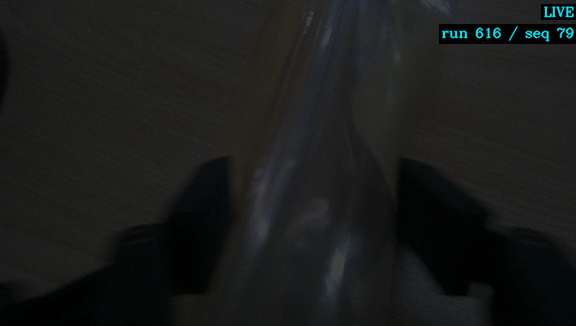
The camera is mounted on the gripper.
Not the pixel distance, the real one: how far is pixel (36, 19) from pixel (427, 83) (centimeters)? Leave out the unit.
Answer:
19.8
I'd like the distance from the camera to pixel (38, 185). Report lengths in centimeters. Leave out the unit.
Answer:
11.3
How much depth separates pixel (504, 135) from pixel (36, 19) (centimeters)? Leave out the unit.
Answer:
3.3
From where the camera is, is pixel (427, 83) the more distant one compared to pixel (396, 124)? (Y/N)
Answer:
Y
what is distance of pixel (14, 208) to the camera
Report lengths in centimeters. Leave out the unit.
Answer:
10.9
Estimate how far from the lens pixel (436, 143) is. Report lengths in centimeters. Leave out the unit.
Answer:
11.9
